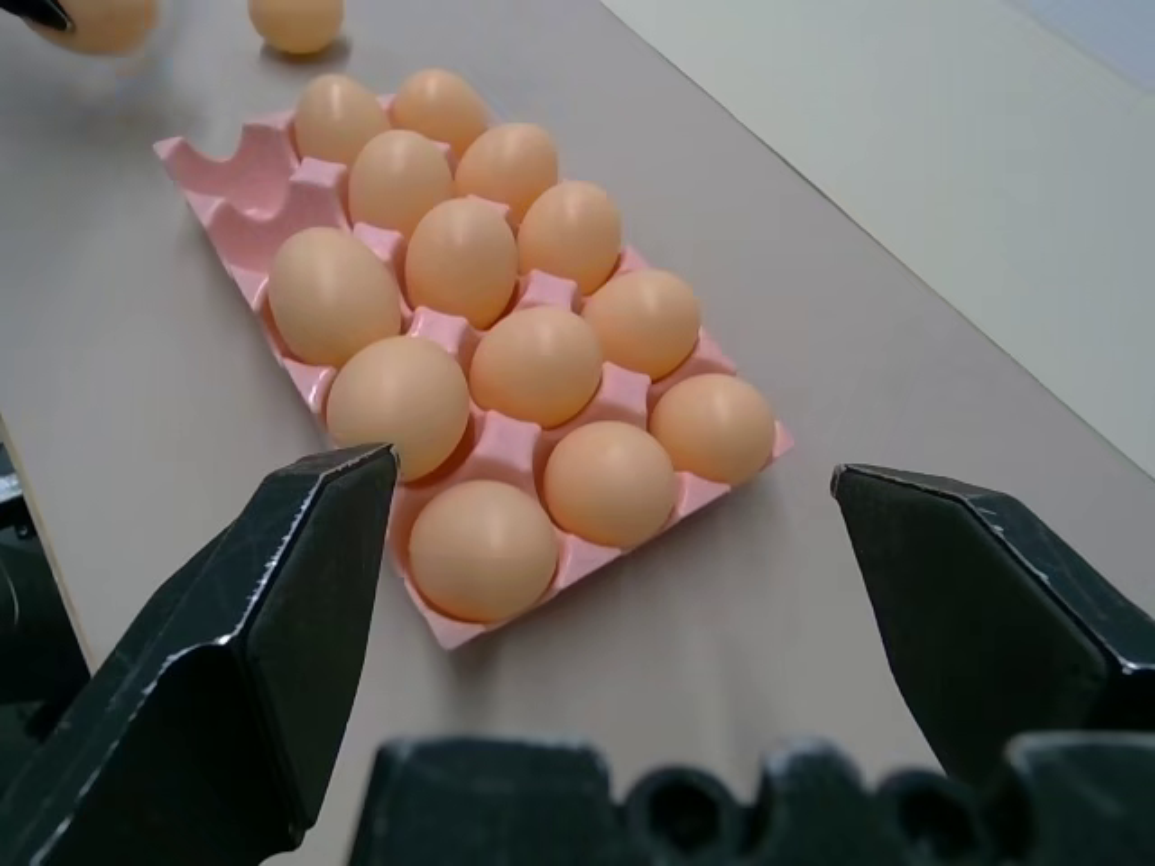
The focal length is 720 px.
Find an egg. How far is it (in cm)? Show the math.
Position in the image: (482, 542)
Edges: (408, 551), (558, 551)
Span in pixels = 558 - 408 = 150 px
Real span ≈ 4.0 cm
Depth = focal length * real span / span in pixels = 720 * 4.0 / 150 = 19.2 cm
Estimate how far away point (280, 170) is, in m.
0.292
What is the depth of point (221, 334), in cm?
25.6
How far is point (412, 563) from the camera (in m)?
0.195
